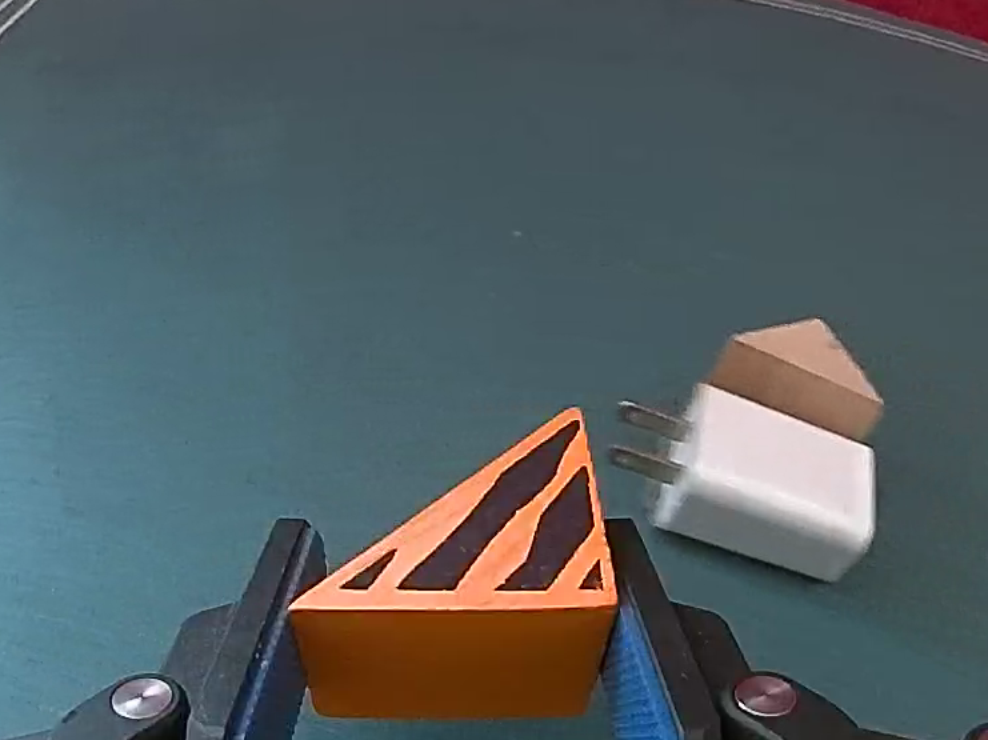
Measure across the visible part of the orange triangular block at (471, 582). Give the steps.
True size ≈ 4.2 cm
Opposite edges: (289, 619), (611, 554)
Apparent size = √((611 - 289)² + (619 - 554)²) = 328 px
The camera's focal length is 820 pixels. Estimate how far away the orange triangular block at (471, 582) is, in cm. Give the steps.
Depth = focal length × true size / apparent size = 820 × 4.2 / 328 = 10.5 cm
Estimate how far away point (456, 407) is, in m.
0.189
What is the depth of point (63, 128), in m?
0.259
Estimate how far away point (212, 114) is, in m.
0.275
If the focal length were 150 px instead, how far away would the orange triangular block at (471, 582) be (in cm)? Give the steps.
Depth = focal length × true size / apparent size = 150 × 4.2 / 328 = 1.9 cm
